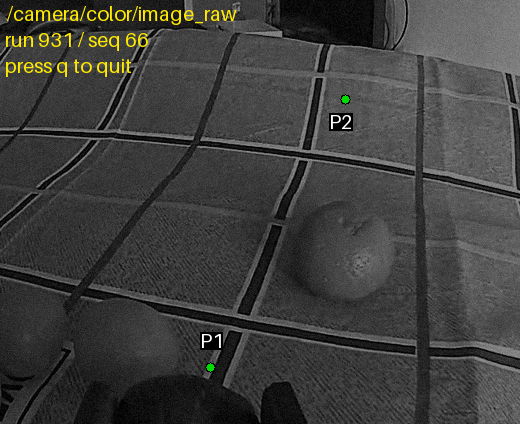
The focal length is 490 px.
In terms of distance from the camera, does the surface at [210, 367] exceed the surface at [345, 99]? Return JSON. {"answer": false}
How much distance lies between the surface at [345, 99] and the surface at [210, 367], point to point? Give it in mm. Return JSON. {"answer_mm": 240}
